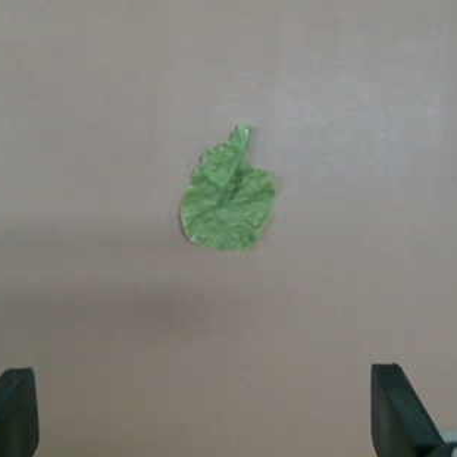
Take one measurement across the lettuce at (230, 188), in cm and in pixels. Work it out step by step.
Real span ≈ 10.1 cm
Endpoints: (192, 172), (272, 207)
Apparent span = √((272 − 192)² + (207 − 172)²) = 87 px
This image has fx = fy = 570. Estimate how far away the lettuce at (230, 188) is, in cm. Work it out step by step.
Distance from the camera = focal length × real span / apparent span = 570 × 10.1 / 87 = 66.2 cm
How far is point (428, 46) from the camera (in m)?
0.666
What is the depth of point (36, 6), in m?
0.671
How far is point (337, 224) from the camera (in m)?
0.666
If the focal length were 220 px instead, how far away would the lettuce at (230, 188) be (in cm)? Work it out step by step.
Distance from the camera = focal length × real span / apparent span = 220 × 10.1 / 87 = 25.5 cm
